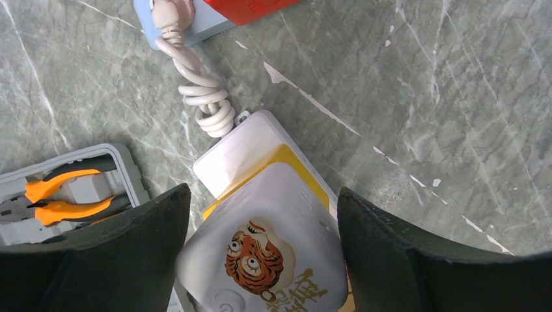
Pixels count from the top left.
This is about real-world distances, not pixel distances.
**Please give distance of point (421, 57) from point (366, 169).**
Roughly 0.098 meters.

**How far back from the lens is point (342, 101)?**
Roughly 0.232 meters.

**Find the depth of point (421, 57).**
Roughly 0.216 meters.

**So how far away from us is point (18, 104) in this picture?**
Roughly 0.280 meters.

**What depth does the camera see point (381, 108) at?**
Roughly 0.229 meters.

